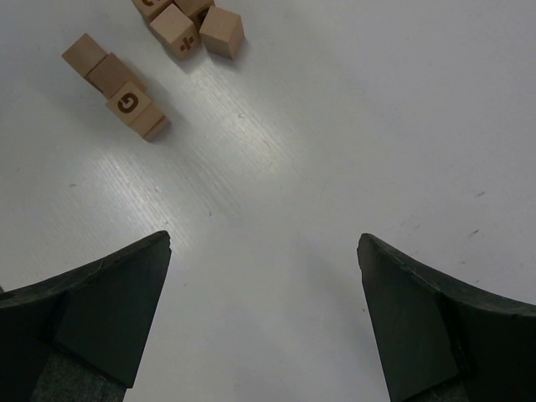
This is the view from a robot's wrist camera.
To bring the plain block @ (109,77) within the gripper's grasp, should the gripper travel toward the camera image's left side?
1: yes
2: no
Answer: 1
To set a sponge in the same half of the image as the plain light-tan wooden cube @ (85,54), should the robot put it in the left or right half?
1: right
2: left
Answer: 2
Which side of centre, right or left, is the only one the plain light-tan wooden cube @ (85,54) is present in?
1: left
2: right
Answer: 1
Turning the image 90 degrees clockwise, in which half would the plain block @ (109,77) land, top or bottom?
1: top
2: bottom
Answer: 1
